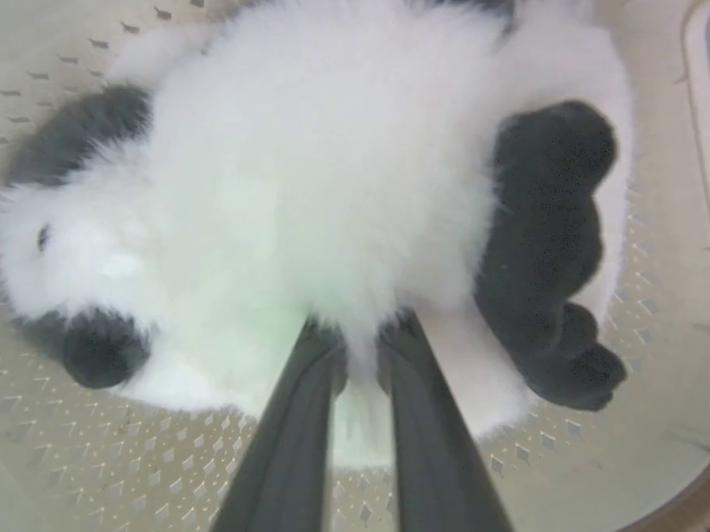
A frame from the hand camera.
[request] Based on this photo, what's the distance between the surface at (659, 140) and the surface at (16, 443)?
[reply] Approx. 28cm
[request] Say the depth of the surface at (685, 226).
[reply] Approx. 13cm
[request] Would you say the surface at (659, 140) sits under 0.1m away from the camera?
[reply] No
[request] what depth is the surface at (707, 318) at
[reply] Approx. 13cm
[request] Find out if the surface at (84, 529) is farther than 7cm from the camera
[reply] Yes
